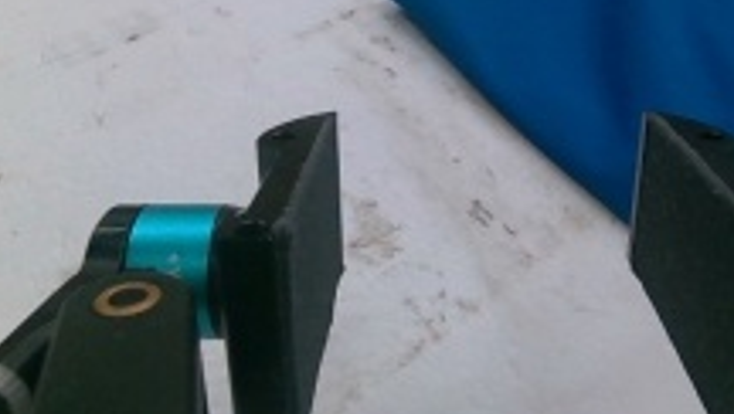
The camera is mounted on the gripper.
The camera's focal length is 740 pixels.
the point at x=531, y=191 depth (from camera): 21.3 centimeters
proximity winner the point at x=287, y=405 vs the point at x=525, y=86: the point at x=287, y=405
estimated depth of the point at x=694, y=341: 9.1 centimeters
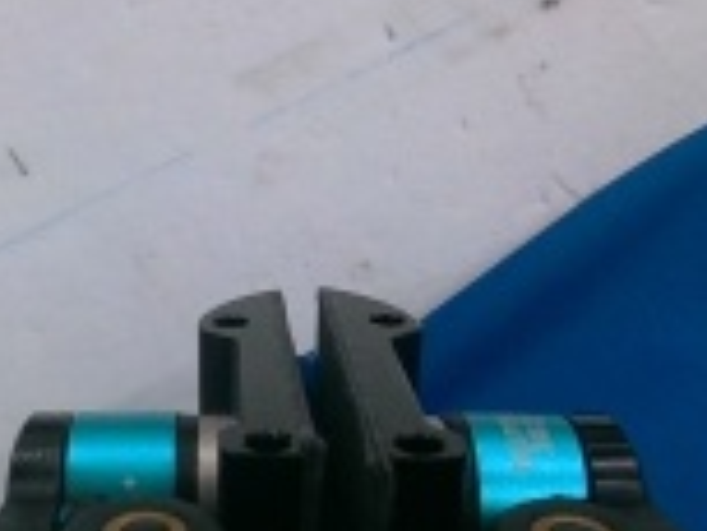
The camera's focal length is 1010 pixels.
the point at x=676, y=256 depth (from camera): 14.9 centimeters
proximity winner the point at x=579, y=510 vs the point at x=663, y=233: the point at x=579, y=510
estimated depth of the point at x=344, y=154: 15.7 centimeters
